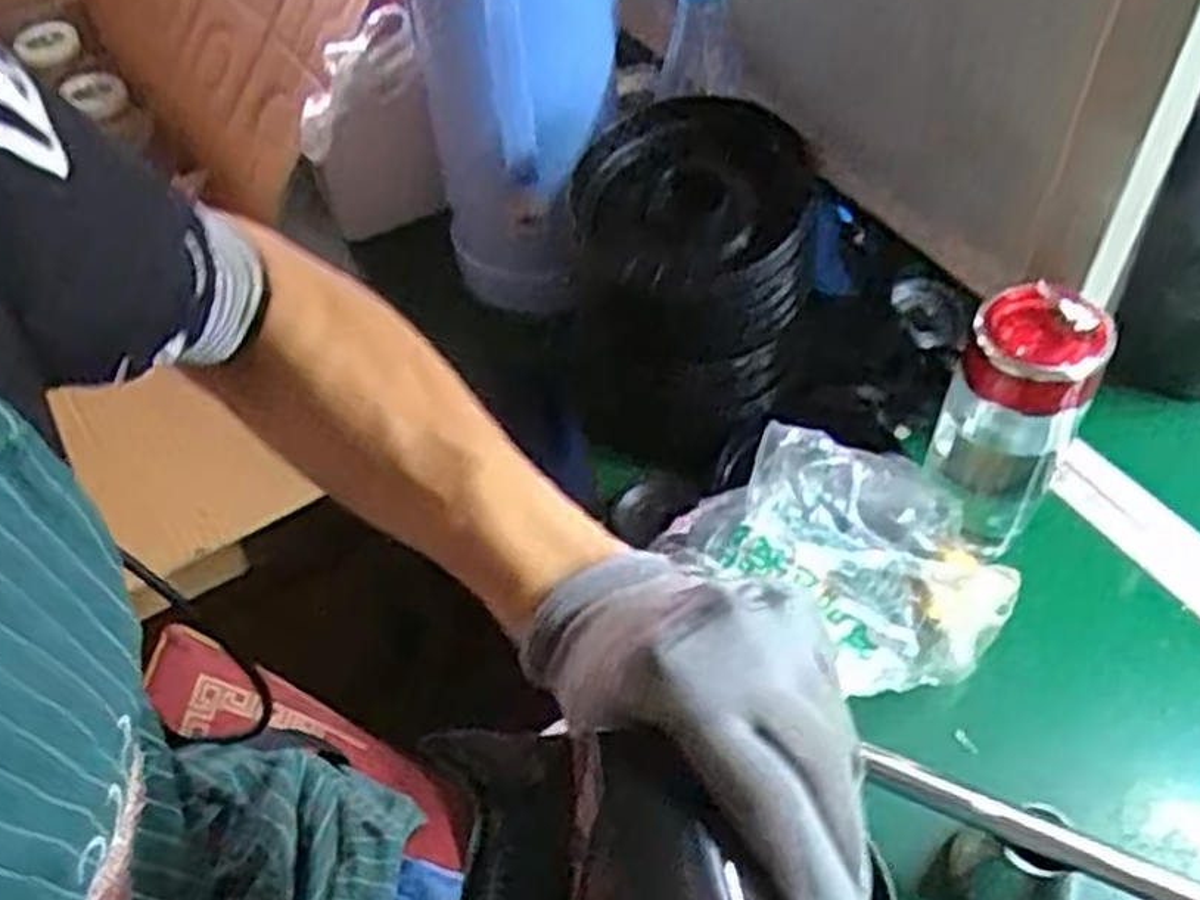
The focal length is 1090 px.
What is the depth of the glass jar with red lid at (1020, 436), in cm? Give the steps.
Endpoints: (1085, 298), (967, 542)
Real span ≈ 15.2 cm
Apparent span = √((1085 − 967)² + (542 − 298)²) = 271 px
Distance = focal length × real span / apparent span = 1090 × 15.2 / 271 = 61.1 cm
